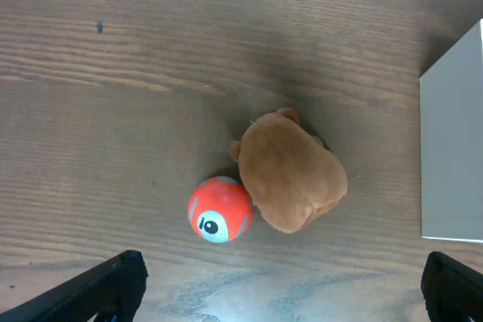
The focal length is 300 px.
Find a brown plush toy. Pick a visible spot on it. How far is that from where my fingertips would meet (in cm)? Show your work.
Where the fingertips would meet: at (277, 267), depth ~ 9.5 cm
Brown plush toy: at (292, 175), depth ~ 22.6 cm
Ahead = object depth - fingertip depth = 22.6 - 9.5 = 13.1 cm
Right of the fingertips ~ 1.1 cm
Down from the fingertips ~ -2.5 cm
Distance = sqrt(ahead**2 + right**2 + down**2) = sqrt(13.1**2 + 1.1**2 + (-2.5)**2) = 13.4 cm
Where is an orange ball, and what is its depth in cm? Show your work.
Pixel: (220, 206)
Edges: (197, 187), (243, 233)
Apparent size = sqrt((243 - 197)**2 + (233 - 187)**2) = 65 px
Actual size ~ 5.6 cm
Distance from the camera = focal length * actual size / apparent size = 300 * 5.6 / 65 = 25.8 cm
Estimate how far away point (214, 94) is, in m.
0.33
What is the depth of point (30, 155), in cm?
30.0
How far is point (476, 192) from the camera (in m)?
0.23
